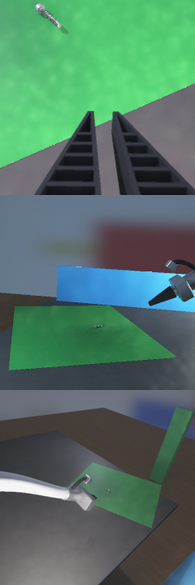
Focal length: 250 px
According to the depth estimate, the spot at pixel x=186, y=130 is 204 mm from the camera.
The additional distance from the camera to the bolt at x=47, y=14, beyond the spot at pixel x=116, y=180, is 63 mm.
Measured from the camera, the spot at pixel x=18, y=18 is 252 mm away.
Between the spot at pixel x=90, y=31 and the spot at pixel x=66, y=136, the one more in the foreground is the spot at pixel x=66, y=136.
